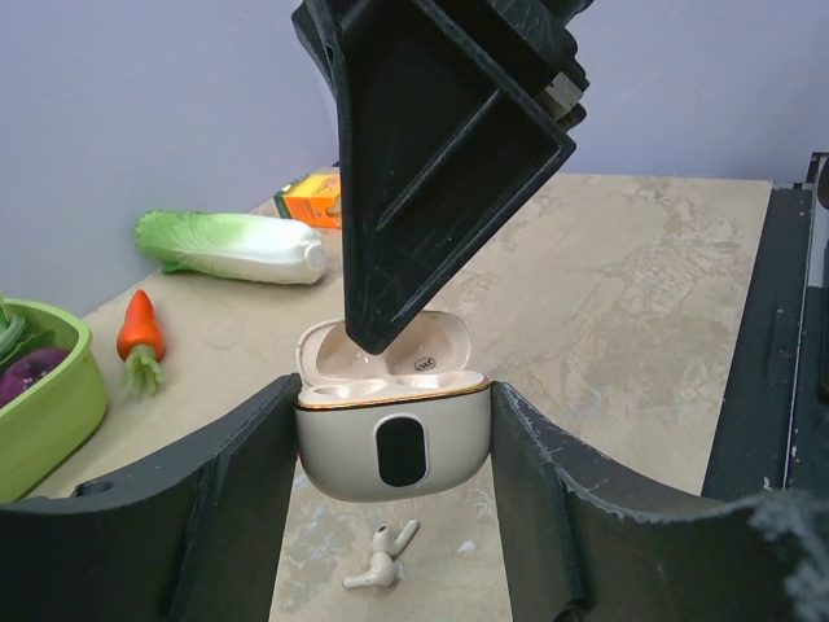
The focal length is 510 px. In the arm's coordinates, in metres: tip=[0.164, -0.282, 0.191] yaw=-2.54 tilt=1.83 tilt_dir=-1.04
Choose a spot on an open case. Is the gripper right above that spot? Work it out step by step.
Open case: at (347, 456)
Going straight down, the gripper lands at: (394, 398)
Offset right in the image: about -0.010 m
Offset up in the image: about -0.023 m
Image right, in the arm's axes = (cos(yaw), sin(yaw)) = (cos(-2.54), sin(-2.54)) = (-0.824, -0.566)
Image up, in the arm's axes = (-sin(yaw), cos(yaw)) = (0.566, -0.824)
Move = offset right * image right + offset up * image up = -0.010 * (-0.824, -0.566) + (-0.023) * (0.566, -0.824) = (-0.005, 0.025) m
Target = tip + move = (0.164, -0.282) + (-0.005, 0.025) = (0.159, -0.257) m
Distance to move = sqrt((-0.005)^2 + 0.025^2) = 0.025 m
Lined up (within 0.02 m)? 0.025 >= 0.02, so no
